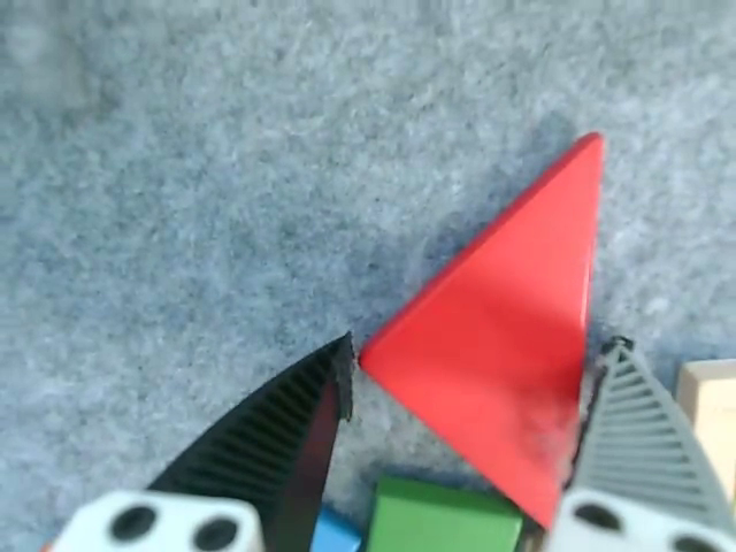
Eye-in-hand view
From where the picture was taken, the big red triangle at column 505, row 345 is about 11.0 cm away.
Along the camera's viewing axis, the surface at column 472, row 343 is 11.0 cm out.
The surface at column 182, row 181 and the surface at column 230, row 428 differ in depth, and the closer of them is the surface at column 230, row 428.
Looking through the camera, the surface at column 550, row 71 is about 10.1 cm away.
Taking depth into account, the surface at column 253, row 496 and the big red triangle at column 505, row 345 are 5.8 cm apart.
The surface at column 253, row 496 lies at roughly 8.2 cm from the camera.
